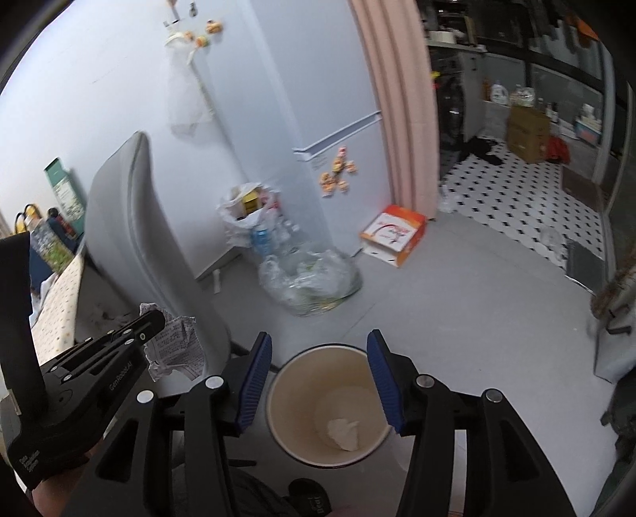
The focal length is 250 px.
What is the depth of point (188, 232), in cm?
111.0
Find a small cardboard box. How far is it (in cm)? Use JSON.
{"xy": [389, 239], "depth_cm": 101.0}
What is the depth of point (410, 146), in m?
0.865
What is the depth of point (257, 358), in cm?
9.7
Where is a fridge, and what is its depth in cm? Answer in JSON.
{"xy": [294, 96], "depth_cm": 57.1}
